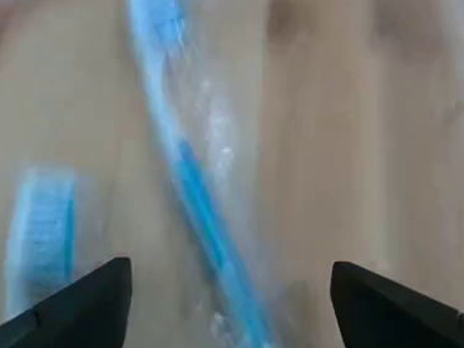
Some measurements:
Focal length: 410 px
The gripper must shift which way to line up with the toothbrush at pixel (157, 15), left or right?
left

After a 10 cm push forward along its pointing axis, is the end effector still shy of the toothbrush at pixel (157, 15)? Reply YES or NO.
NO

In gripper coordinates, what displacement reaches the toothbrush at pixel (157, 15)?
left 2.3 cm, up 6.8 cm and forward 6.2 cm

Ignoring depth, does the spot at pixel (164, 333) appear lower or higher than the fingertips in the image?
lower

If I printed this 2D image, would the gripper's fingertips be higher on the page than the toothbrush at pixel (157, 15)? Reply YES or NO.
NO

